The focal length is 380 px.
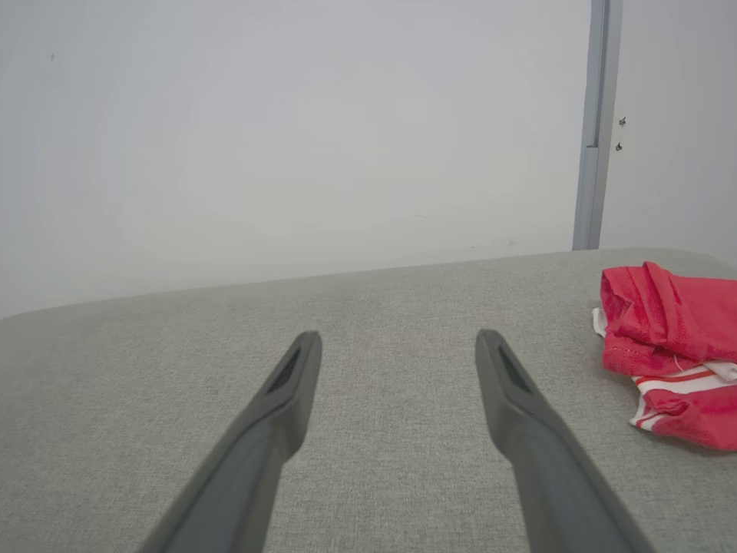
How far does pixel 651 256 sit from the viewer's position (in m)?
0.43

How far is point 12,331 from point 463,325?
2.054 ft

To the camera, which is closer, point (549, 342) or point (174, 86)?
point (549, 342)

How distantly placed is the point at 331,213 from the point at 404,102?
213 mm

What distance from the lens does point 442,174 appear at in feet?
1.99

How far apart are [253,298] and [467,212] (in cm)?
37.0

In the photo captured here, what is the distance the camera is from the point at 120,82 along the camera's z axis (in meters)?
0.59

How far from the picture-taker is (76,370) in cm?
38.5

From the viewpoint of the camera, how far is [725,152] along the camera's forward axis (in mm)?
614

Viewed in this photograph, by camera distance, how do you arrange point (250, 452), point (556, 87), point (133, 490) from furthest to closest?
point (556, 87) → point (133, 490) → point (250, 452)

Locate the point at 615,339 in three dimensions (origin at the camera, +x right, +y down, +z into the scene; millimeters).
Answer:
(166, 43, 246)

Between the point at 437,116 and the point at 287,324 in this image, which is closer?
the point at 287,324

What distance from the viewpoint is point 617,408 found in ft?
0.77

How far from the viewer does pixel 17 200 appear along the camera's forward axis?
695mm

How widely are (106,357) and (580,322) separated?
45.8 centimetres

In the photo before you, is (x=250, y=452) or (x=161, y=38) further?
(x=161, y=38)

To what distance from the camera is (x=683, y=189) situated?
2.125 feet

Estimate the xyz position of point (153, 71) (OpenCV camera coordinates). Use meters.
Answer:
(-0.322, -0.308, 0.577)

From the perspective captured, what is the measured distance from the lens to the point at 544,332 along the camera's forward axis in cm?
31.2

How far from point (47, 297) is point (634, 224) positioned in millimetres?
1155

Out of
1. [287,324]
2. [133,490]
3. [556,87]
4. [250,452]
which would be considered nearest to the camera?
[250,452]

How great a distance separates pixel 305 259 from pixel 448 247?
10.04 inches

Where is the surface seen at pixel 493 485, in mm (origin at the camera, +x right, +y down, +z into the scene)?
(70, 116, 208)
